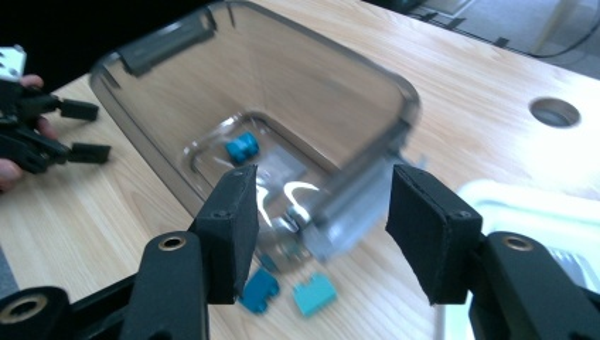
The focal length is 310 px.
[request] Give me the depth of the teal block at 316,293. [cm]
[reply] Around 24.2 cm.
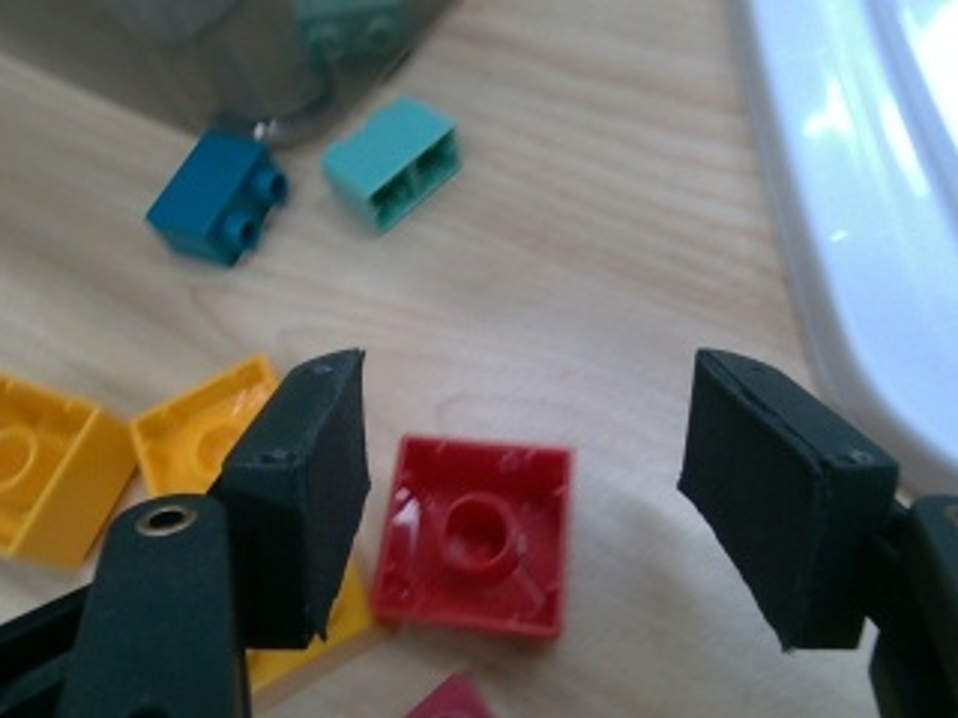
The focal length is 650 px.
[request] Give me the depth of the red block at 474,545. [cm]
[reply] Around 12.4 cm.
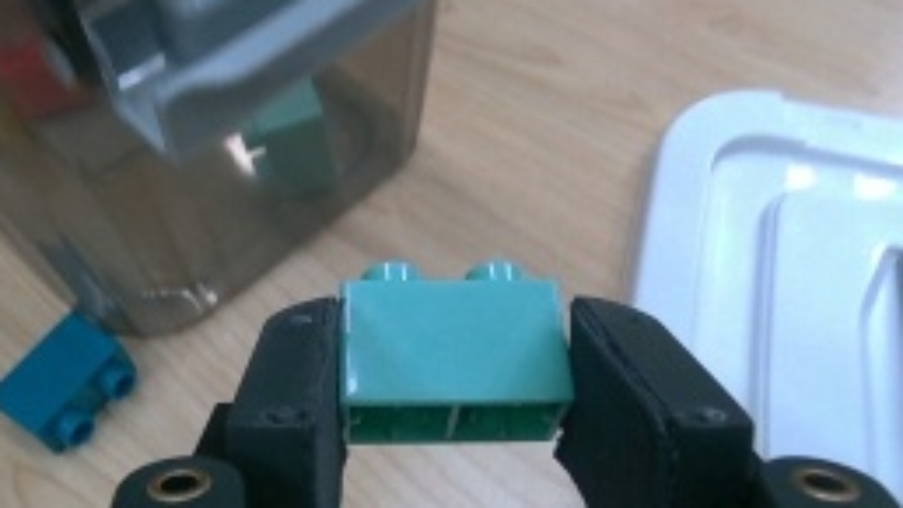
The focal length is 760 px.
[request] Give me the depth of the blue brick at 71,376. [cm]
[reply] Around 19.7 cm.
